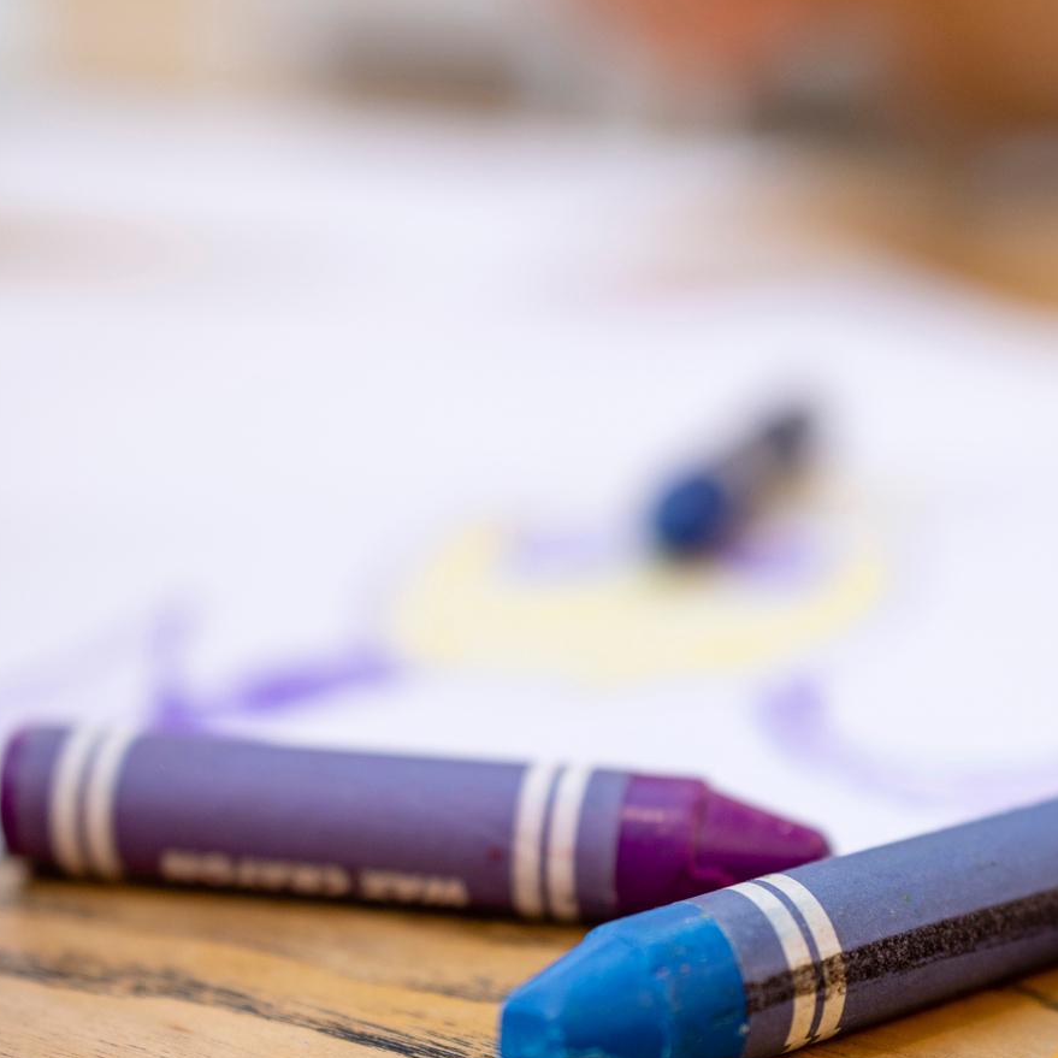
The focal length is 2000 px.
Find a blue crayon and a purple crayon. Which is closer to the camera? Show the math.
Blue crayon: at (870, 935), depth ≈ 17.3 cm
Purple crayon: at (377, 825), depth ≈ 19.3 cm
Depths: 17.3 < 19.3
Closer to the camera: blue crayon
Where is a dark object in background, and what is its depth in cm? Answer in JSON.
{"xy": [734, 483], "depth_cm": 29.4}
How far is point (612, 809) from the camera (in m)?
0.188
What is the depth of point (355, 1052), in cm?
17.9
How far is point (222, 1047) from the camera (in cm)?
18.0
